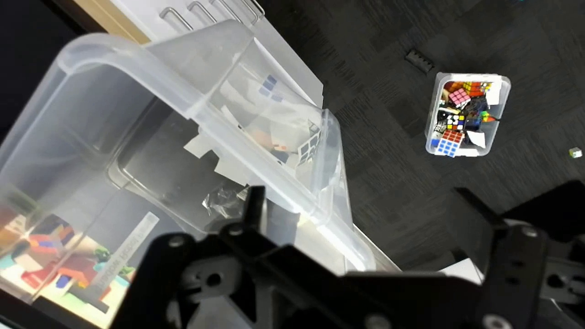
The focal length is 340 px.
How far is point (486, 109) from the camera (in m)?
1.27
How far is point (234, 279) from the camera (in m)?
0.12
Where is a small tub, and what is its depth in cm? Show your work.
Location: (491, 130)
Opposite edges: (458, 156), (475, 73)
Span in the image = sqrt((475 - 458)^2 + (156 - 73)^2) = 85 px
Physical span: about 33.6 cm
Distance = focal length * physical span / span in the image = 340 * 33.6 / 85 = 134.4 cm
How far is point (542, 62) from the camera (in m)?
1.29
